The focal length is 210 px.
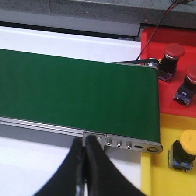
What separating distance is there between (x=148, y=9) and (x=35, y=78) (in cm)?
29.2

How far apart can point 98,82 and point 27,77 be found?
124 millimetres

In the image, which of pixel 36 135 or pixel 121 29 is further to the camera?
pixel 121 29

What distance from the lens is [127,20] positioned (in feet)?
1.670

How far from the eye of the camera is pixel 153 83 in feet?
1.232

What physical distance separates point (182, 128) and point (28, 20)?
0.452 meters

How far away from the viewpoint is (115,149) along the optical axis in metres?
0.373

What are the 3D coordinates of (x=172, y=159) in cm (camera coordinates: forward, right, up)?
(34.2, 11.3, -9.5)

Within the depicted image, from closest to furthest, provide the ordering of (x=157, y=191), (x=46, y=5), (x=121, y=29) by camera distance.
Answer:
(x=157, y=191), (x=46, y=5), (x=121, y=29)

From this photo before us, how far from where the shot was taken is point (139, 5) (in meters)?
0.482

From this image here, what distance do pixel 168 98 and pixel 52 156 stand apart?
25.1 centimetres

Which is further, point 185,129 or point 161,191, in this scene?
point 185,129

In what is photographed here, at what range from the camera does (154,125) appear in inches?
12.77

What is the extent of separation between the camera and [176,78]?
1.570 ft

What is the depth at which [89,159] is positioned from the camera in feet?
0.291

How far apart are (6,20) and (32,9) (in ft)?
0.335

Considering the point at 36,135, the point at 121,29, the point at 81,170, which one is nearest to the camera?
the point at 81,170

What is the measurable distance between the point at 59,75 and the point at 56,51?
0.539ft

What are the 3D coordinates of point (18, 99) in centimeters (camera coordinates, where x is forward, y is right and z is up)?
(33.9, -12.8, -0.2)

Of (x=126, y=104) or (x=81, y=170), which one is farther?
(x=126, y=104)

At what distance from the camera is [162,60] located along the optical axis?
1.466ft

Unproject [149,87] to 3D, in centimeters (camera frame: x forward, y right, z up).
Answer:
(37.0, 8.5, 1.8)

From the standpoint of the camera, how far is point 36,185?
1.082 ft
